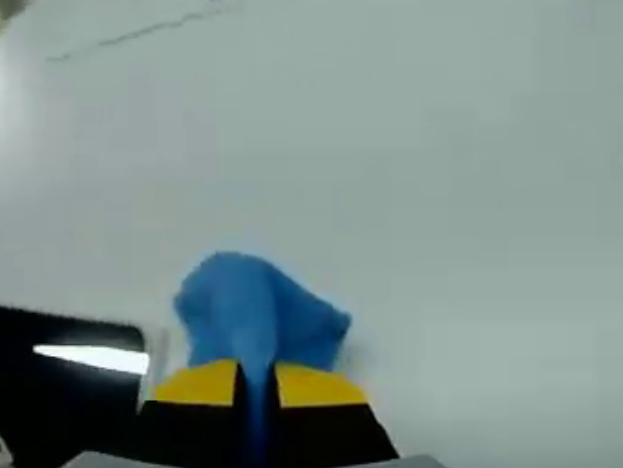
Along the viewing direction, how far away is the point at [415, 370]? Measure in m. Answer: 0.169 m
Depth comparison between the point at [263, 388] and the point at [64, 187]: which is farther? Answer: The point at [64, 187]
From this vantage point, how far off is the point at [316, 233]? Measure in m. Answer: 0.214 m
